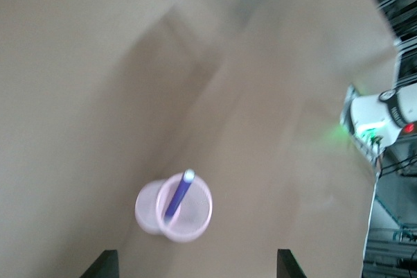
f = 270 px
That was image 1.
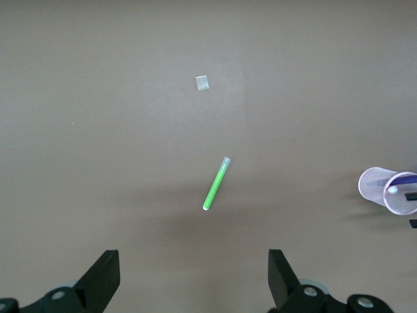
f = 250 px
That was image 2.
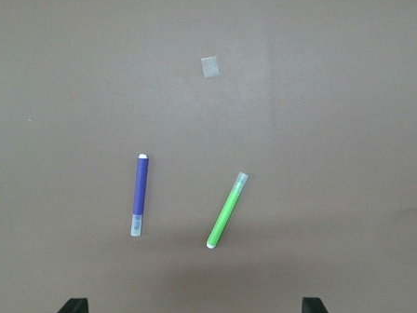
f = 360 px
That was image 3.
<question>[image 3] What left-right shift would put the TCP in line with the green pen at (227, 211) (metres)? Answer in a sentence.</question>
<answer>Measured sideways from the fingers, the position of the green pen at (227, 211) is 0.023 m to the right.</answer>
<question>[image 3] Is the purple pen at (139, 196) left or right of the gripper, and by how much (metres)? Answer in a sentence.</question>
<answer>Measured left/right from the fingertips, the purple pen at (139, 196) sits 0.116 m to the left.</answer>
